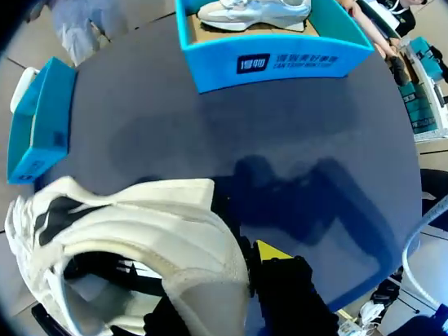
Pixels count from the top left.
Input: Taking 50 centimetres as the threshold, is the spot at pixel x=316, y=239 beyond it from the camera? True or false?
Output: false
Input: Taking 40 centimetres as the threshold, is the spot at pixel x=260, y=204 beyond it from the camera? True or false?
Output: false
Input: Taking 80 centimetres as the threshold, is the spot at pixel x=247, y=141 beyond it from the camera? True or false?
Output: false
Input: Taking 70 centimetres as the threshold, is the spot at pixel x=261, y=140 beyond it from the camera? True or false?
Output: false
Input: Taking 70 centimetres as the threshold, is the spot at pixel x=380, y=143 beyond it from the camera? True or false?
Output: false
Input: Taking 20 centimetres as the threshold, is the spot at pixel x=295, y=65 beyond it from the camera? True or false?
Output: true
